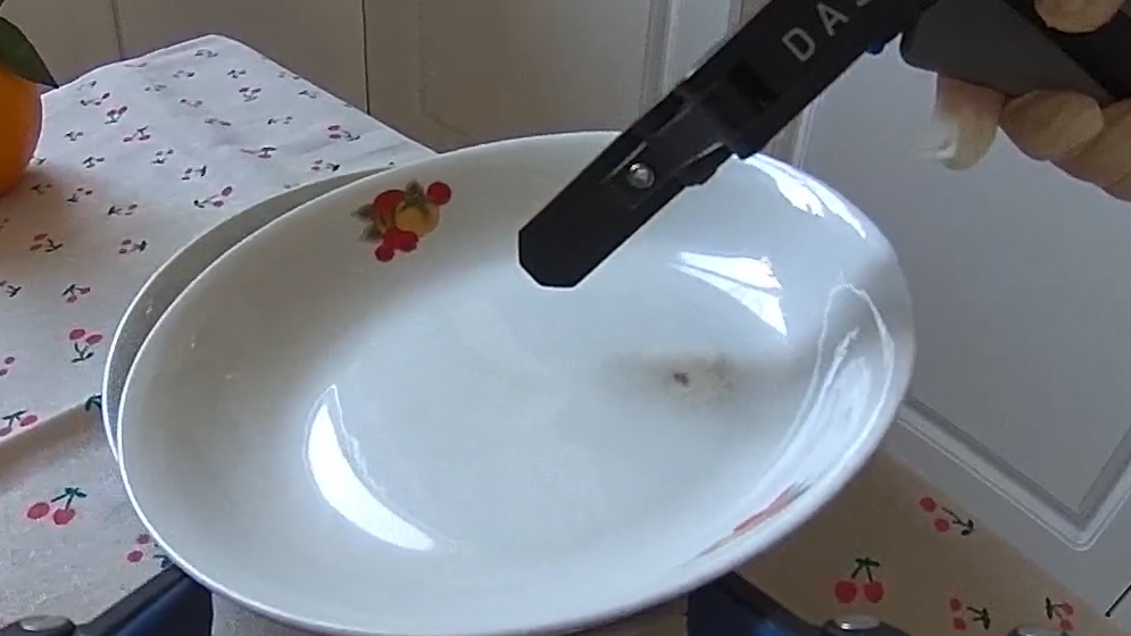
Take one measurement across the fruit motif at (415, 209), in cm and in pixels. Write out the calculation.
Actual span ≈ 2.9 cm
Edge pixels: (365, 240), (450, 188)
Span in the image = √((450 - 365)² + (240 - 188)²) = 100 px
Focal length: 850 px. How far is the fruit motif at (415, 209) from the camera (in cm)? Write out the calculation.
Distance = focal length · actual span / span in the image = 850 · 2.9 / 100 = 24.6 cm
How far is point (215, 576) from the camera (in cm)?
12.9
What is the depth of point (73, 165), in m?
0.37
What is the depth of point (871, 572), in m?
0.20
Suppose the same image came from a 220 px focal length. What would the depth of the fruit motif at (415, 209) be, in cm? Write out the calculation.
Distance = focal length · actual span / span in the image = 220 · 2.9 / 100 = 6.4 cm
